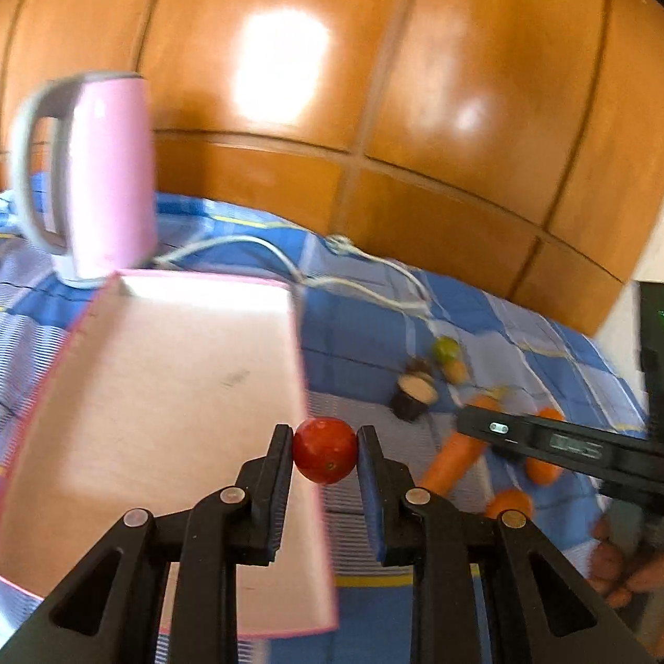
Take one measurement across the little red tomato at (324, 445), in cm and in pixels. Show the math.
Actual span ≈ 2.5 cm
Edge pixels: (324, 417), (324, 484)
Span in the image = 484 − 417 = 67 px
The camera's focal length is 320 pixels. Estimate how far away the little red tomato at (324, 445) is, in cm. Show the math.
Depth = focal length × actual span ÷ span in the image = 320 × 2.5 ÷ 67 = 11.9 cm
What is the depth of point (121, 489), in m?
0.15
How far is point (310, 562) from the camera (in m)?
0.15
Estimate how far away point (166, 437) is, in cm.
18.8
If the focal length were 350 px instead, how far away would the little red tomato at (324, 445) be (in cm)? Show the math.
Depth = focal length × actual span ÷ span in the image = 350 × 2.5 ÷ 67 = 13.1 cm
